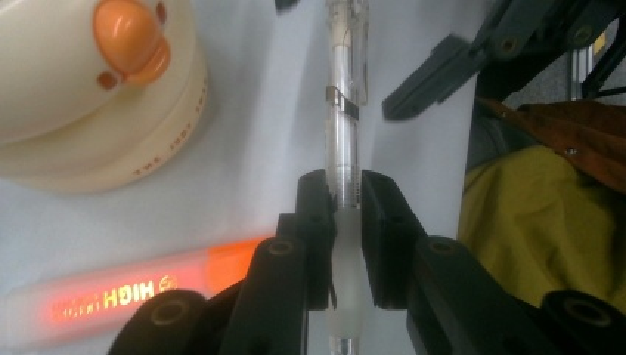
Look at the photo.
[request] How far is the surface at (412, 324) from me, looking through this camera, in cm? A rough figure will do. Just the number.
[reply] 7
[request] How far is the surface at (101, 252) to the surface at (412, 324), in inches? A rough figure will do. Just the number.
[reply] 5
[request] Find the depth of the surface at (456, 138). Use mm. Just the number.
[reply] 189
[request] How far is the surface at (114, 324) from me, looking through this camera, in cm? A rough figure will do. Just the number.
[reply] 13
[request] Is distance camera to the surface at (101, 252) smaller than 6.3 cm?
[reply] no
